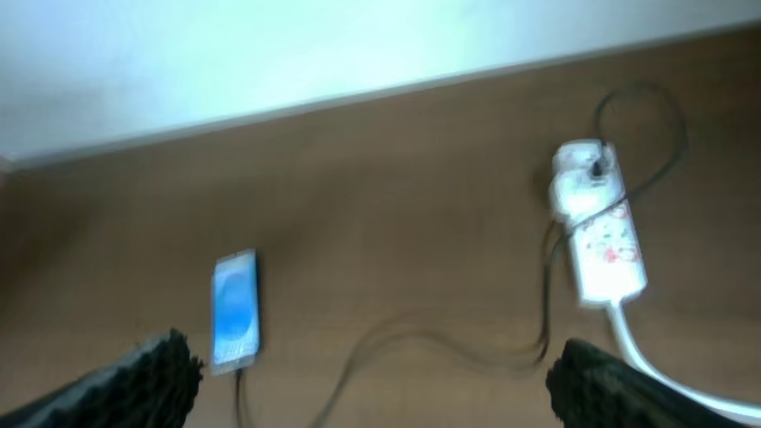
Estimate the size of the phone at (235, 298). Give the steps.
Actual size ~ 17.2 cm
Opposite edges: (235, 369), (236, 254)
Apparent size = sqrt((236 - 235)**2 + (369 - 254)**2) = 115 px
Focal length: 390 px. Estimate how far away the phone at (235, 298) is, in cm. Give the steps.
Depth = focal length * actual size / apparent size = 390 * 17.2 / 115 = 58.3 cm
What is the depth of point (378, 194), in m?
0.599
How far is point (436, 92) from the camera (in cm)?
66.3
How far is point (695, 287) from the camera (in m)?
0.423
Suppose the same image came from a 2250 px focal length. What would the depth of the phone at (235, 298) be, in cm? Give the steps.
Depth = focal length * actual size / apparent size = 2250 * 17.2 / 115 = 336.5 cm
